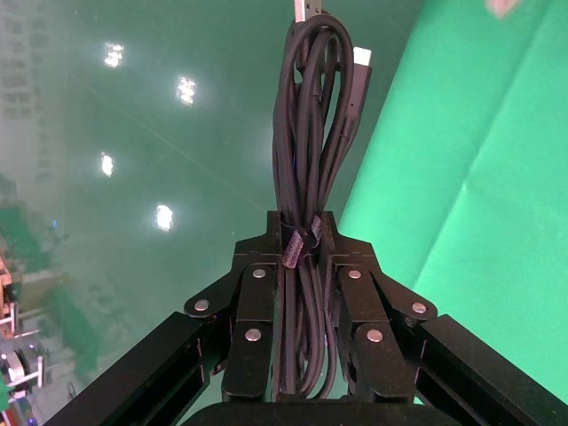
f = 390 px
The camera is separated from point <514, 350> by 39.5 cm.
The depth of point <530, 157> is 35.6 cm.
From point <138, 230> to point <529, 48> it is 75.8 cm.
Relative to the camera, point <194, 91> sits at a depth of 62.2 cm.
Looking through the camera, point <529, 48> is about 33.9 cm away.
Point <465, 301> has a depth from the camera of 41.7 cm.
